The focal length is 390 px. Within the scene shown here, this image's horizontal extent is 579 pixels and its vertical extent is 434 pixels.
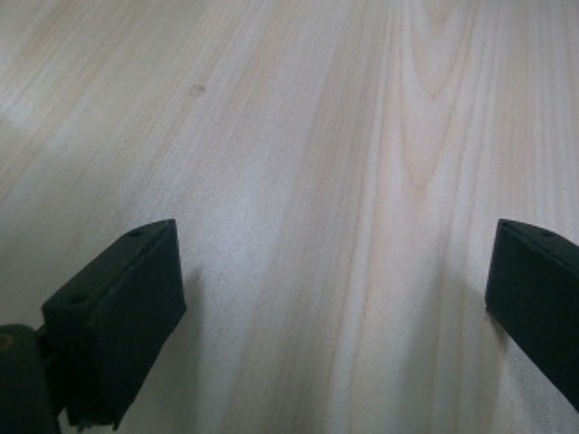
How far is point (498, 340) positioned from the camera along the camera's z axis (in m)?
0.10

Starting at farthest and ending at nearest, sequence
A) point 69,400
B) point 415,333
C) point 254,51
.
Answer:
1. point 254,51
2. point 415,333
3. point 69,400

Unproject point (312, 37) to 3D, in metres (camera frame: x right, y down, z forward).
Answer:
(0.009, -0.070, 0.152)

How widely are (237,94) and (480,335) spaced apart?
10.6 cm

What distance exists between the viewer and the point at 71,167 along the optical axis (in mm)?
123

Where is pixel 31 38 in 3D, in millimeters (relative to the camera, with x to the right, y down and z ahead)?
(-100, -69, 152)

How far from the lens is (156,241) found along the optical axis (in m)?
0.08

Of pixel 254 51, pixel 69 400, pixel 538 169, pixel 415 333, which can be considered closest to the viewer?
pixel 69 400

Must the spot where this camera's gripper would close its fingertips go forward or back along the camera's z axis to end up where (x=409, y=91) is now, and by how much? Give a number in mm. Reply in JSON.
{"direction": "forward", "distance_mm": 25}

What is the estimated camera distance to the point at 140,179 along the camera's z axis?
12.0cm

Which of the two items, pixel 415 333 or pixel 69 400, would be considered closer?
pixel 69 400

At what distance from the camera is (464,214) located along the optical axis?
0.11 m

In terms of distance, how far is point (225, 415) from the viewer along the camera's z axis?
0.09m

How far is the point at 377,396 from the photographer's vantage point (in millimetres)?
91

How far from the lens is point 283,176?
0.12 m

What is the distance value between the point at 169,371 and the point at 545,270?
8.3cm

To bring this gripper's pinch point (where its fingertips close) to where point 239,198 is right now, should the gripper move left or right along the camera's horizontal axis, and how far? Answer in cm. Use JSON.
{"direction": "left", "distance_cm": 2.7}

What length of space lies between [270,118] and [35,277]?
8.3 cm

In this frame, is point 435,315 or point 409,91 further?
point 409,91

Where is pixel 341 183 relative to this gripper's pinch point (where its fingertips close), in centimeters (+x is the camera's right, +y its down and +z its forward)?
(0.3, -1.7, 0.7)

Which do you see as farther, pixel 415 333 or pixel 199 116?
pixel 199 116

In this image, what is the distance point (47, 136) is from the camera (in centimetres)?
12.9

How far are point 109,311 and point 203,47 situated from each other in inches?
4.63

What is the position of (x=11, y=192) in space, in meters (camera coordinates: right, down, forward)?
(-0.084, -0.007, 0.118)

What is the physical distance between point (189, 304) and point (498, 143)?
10.8 cm

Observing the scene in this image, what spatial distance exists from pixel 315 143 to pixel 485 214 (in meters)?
0.06

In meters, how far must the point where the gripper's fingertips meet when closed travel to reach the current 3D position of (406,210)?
0.02
